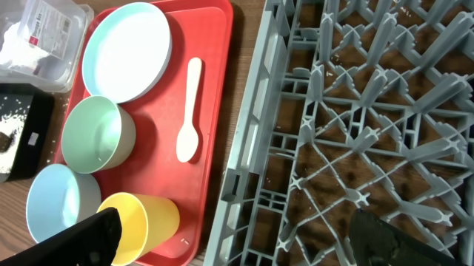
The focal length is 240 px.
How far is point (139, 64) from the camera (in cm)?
40.3
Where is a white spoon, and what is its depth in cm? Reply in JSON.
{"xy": [188, 139], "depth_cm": 33.6}
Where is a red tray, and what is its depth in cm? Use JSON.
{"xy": [152, 174], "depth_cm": 35.7}
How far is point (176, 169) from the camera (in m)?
0.343
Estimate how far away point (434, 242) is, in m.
0.226
